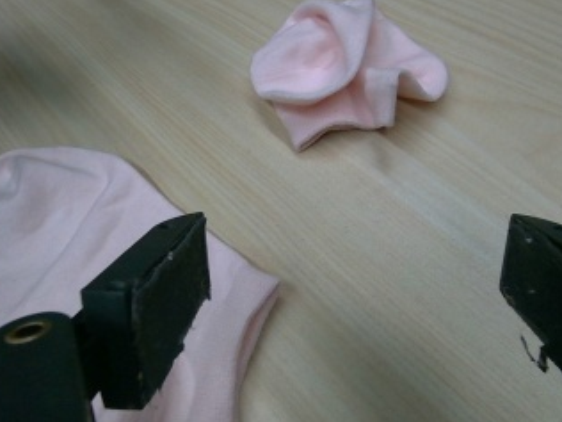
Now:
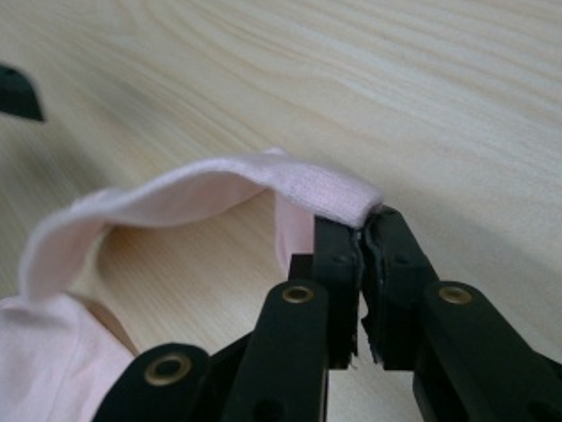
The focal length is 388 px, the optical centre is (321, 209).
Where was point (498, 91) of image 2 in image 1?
[497, 40]
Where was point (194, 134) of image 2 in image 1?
[242, 41]
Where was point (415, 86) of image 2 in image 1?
[436, 30]
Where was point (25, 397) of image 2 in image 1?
[39, 230]
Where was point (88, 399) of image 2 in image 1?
[116, 229]
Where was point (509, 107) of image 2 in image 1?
[505, 50]
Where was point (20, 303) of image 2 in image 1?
[39, 152]
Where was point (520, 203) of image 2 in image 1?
[512, 106]
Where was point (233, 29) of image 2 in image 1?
out of view
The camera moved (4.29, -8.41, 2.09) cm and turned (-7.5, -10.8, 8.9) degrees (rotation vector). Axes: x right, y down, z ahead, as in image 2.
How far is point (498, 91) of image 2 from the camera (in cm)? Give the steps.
Match in image 1: (497, 40)
Lens distortion: small
With the camera's turn undone = (497, 40) rotated by (7.5, 10.8, -8.9) degrees = (574, -86)
Parallax in y = -86 - 91 = -177 px
Pixels from centre = -86 - 209 = -295 px
Depth = (focal length × move down - pixels from centre × move ahead) / parallax = (388 × (-8.41) - (-295) × 2.09) / (-177) = (-3263.08 - (-616.55)) / (-177) = -2646.53 / (-177) = 15.0 cm
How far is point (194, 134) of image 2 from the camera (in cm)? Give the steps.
Match in image 1: (242, 41)
Lens distortion: small
With the camera's turn undone = (242, 41) rotated by (7.5, 10.8, -8.9) degrees = (283, -8)
Parallax in y = -8 - 134 = -142 px
Pixels from centre = -8 - 209 = -217 px
Depth = (focal length × move down - pixels from centre × move ahead) / parallax = (388 × (-8.41) - (-217) × 2.09) / (-142) = (-3263.08 - (-453.53)) / (-142) = -2809.55 / (-142) = 19.8 cm
